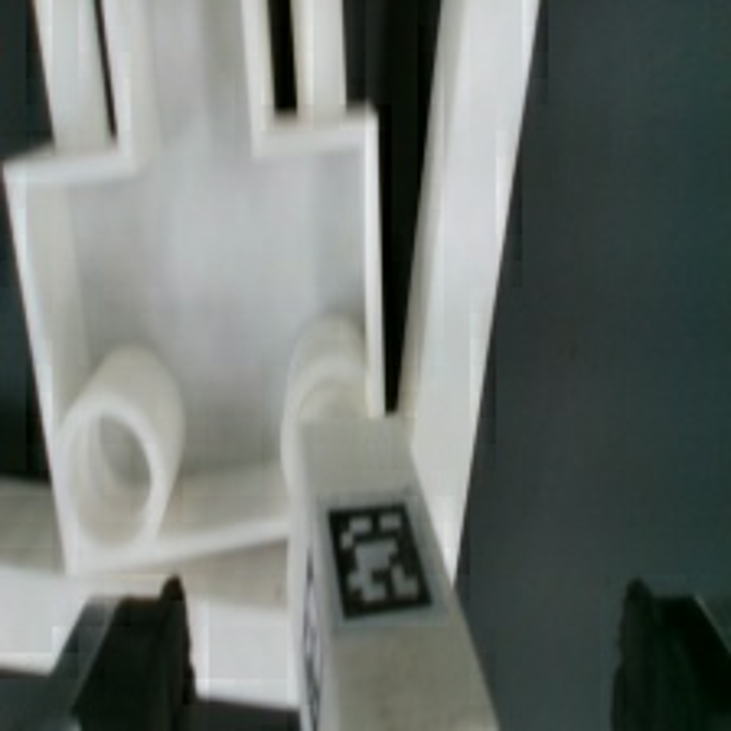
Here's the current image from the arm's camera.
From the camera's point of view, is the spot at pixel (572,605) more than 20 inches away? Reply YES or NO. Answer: NO
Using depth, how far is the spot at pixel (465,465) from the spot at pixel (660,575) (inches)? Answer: 4.4 inches
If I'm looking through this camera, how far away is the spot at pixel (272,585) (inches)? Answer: 6.8 inches
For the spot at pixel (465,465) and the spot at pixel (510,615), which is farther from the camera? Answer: the spot at pixel (510,615)
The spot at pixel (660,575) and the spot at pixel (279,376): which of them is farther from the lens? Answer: the spot at pixel (660,575)
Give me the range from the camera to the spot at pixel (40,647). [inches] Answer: 6.5 inches
